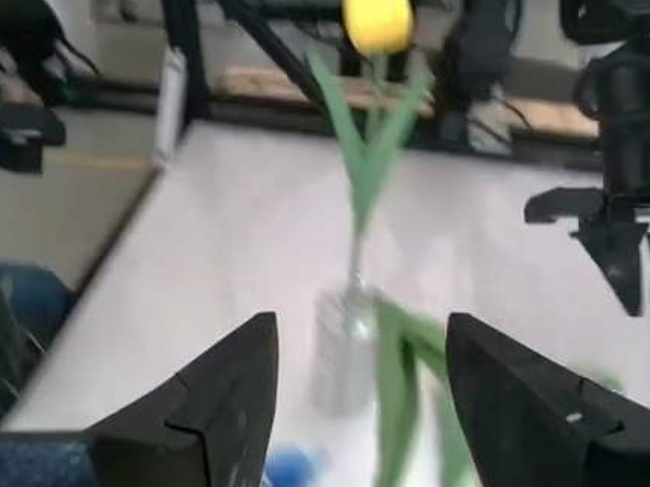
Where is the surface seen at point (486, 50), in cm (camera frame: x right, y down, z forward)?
(19.1, -22.9, 58.6)

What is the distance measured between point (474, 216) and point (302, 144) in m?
0.253

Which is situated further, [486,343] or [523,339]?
[523,339]

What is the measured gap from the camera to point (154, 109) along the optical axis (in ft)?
2.323

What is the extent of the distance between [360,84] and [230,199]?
0.329 meters

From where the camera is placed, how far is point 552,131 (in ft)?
2.346

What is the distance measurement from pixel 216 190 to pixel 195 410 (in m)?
0.572

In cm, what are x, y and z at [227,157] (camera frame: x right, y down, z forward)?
(-13.3, -11.6, 66.2)

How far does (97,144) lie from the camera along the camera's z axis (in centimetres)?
67.0

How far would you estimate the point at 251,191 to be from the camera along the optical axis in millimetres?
614

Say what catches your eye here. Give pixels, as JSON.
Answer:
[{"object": "yellow tulip", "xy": [377, 15]}]

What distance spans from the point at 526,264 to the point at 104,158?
0.546m

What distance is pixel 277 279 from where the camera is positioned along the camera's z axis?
51.8cm

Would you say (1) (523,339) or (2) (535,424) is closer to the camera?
(2) (535,424)

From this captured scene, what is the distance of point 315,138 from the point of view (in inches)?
27.53

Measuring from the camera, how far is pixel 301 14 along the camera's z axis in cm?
92.6

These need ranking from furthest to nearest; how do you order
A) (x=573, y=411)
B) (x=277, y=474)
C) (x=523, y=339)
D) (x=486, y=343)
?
(x=523, y=339)
(x=277, y=474)
(x=486, y=343)
(x=573, y=411)

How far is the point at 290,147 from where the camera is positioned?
0.682m
